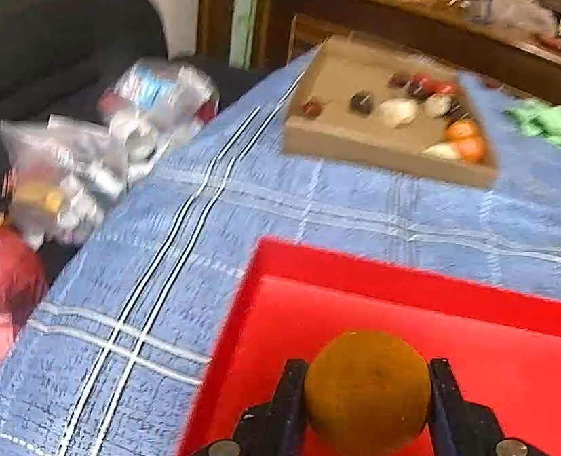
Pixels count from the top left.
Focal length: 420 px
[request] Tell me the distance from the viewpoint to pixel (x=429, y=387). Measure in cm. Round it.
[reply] It's 10 cm away.
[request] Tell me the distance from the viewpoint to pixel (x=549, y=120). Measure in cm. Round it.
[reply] It's 51 cm away.
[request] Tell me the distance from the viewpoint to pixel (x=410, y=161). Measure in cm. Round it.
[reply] It's 36 cm away.
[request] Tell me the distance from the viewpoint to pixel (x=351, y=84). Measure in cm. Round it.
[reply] It's 54 cm away.
